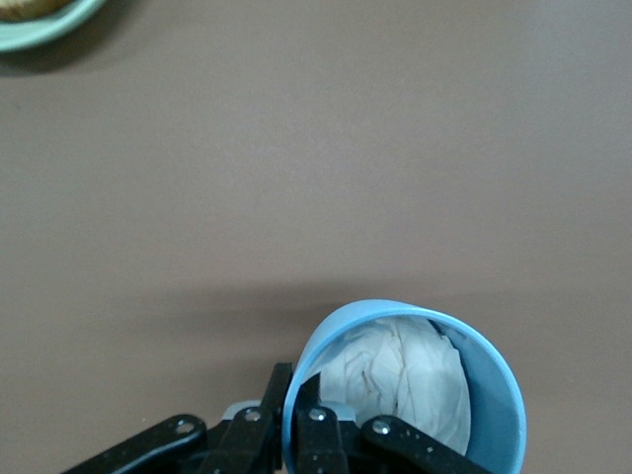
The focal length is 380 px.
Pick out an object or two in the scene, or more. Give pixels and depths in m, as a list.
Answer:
- green plate (40, 20): 0.236 m

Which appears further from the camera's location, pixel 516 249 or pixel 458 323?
pixel 516 249

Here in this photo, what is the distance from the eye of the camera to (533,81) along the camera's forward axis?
0.25m

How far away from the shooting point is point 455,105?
0.816ft

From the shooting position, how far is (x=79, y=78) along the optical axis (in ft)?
0.80

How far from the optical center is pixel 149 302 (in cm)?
25.5

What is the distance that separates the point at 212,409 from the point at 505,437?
0.19m

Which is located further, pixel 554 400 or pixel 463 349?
pixel 554 400

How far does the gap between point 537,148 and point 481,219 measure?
60mm

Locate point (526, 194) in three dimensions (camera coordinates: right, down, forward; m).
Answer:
(0.138, -0.032, 0.253)

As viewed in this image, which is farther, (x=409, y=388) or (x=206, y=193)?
(x=206, y=193)

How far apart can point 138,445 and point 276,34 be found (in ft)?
0.78

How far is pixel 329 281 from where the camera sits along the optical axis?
0.26 meters

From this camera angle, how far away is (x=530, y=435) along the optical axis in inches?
10.41

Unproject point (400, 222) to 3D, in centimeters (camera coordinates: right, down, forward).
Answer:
(5.4, -1.2, 25.3)

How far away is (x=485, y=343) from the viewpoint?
0.14 metres

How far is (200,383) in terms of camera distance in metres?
0.26

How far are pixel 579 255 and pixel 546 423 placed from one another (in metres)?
0.12
